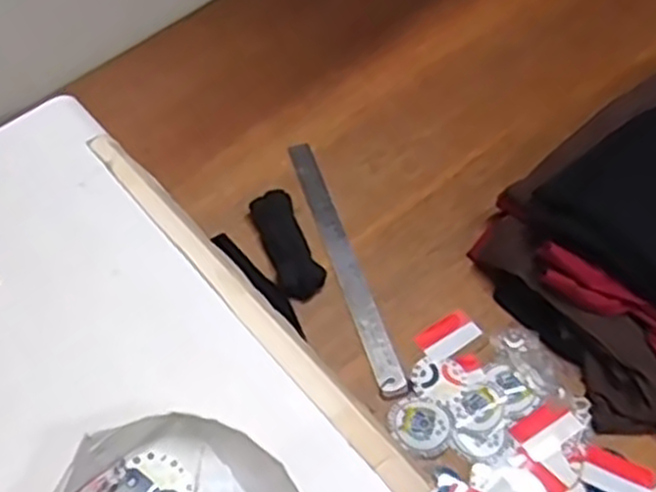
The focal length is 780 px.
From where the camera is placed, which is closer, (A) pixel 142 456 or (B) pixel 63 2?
(A) pixel 142 456

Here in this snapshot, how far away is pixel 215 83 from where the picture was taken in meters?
1.016

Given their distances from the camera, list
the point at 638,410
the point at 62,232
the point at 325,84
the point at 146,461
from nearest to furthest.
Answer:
the point at 146,461
the point at 62,232
the point at 638,410
the point at 325,84

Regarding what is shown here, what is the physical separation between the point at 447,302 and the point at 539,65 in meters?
0.374

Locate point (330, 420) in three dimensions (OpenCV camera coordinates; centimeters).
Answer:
(0.2, 13.4, 59.9)

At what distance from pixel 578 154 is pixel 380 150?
9.07 inches

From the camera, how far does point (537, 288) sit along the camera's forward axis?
2.627 feet

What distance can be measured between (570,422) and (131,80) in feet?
2.188

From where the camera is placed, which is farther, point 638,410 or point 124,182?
point 638,410

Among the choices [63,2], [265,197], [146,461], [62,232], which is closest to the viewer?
[146,461]

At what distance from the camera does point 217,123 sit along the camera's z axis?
0.964 m

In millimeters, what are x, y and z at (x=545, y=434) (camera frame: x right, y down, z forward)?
(212, 185, 775)

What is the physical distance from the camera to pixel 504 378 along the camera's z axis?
801 mm

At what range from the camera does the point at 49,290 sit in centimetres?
64.2

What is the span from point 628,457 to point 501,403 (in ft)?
0.420

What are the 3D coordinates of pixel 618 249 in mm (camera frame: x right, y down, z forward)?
(288, 3, 791)

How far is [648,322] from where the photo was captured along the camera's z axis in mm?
783

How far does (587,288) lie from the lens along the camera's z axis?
79.0cm

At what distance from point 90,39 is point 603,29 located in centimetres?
74.1

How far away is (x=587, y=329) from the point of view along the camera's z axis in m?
0.794

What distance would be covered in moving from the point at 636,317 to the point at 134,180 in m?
0.505

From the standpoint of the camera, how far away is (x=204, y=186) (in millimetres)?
897

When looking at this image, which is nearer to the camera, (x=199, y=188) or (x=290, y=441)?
(x=290, y=441)
